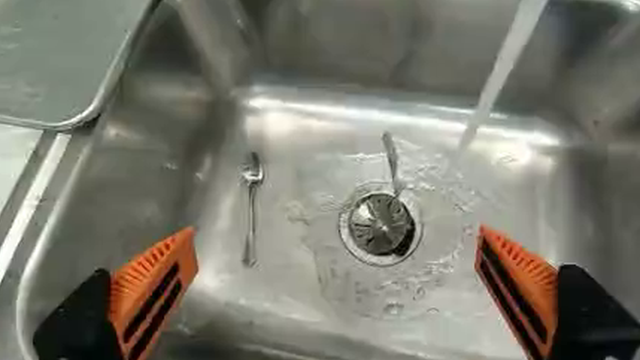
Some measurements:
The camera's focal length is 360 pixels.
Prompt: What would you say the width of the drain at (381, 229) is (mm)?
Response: 110

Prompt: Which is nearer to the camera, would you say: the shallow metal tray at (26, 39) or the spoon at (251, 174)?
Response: shallow metal tray

